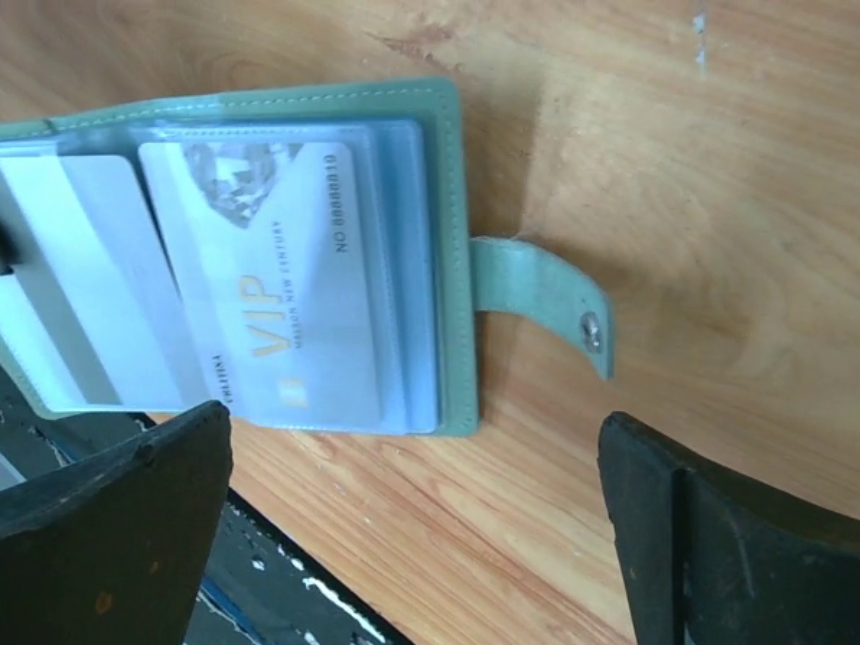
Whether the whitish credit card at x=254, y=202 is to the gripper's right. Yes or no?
No
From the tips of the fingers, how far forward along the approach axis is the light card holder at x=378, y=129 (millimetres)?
Roughly 45 mm ahead of the tips.
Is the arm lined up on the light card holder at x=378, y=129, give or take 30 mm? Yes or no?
No
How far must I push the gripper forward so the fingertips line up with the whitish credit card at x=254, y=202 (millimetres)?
Approximately 42 mm.
